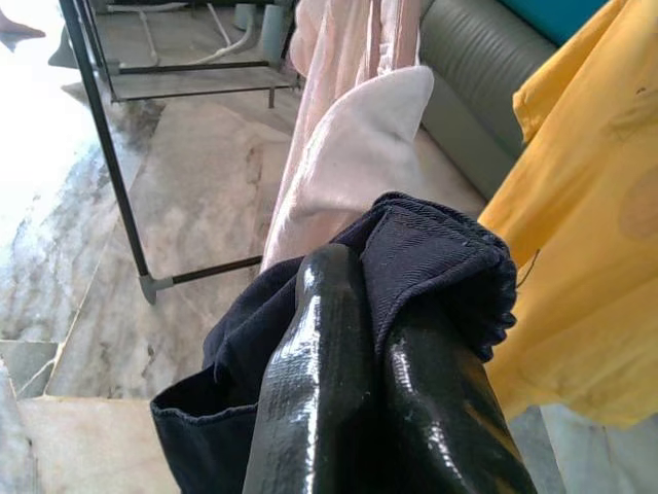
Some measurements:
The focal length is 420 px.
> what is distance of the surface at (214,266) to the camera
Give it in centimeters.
92.7 centimeters
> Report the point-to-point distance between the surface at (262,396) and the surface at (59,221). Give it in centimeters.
105.1 centimeters
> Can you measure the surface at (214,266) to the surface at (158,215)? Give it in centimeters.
19.2 centimeters
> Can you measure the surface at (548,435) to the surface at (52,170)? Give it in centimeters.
126.8 centimeters
